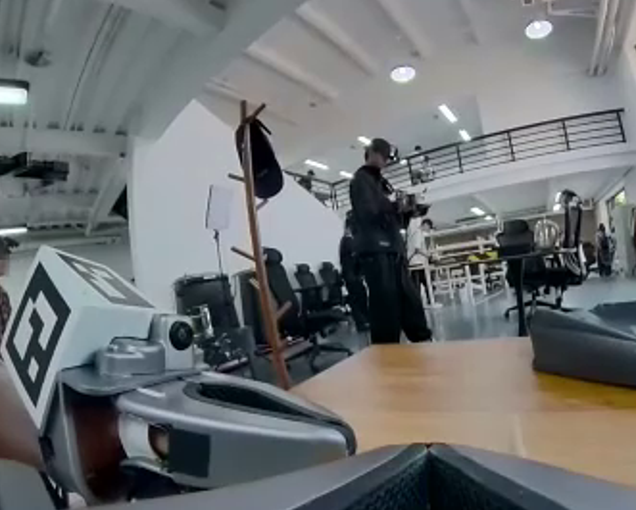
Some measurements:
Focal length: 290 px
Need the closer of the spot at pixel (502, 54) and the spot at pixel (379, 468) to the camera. spot at pixel (379, 468)
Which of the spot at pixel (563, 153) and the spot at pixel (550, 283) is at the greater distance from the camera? spot at pixel (563, 153)
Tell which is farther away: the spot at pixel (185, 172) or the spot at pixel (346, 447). spot at pixel (185, 172)
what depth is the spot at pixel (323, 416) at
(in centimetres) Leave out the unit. 13
